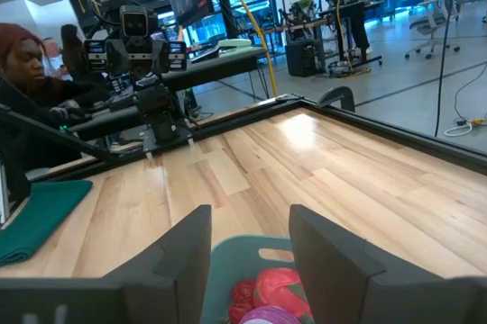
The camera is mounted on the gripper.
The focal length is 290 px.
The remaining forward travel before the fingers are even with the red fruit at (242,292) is 114 millimetres.
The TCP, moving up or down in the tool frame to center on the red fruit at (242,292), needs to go 150 millimetres down.
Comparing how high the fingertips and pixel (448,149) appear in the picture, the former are lower.
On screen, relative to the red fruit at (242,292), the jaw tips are higher.
